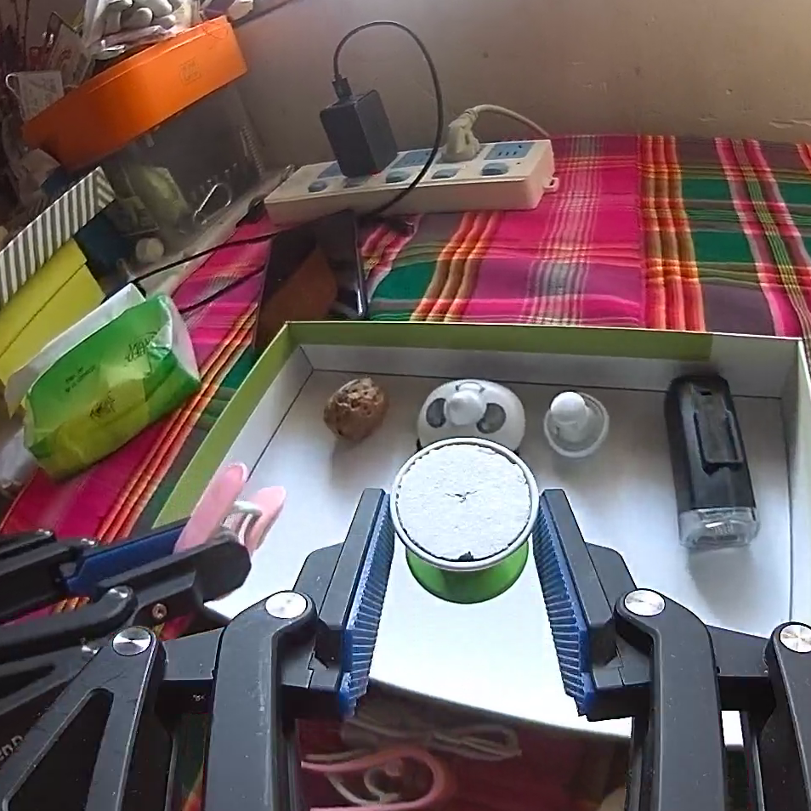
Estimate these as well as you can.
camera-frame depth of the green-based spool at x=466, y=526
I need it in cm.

About 11.1 cm.

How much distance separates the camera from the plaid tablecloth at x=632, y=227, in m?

About 0.314 m.

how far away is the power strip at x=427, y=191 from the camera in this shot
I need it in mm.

About 374 mm.

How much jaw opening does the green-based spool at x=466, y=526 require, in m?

About 0.032 m.

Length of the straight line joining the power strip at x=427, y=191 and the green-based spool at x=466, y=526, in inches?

About 12.3 in.

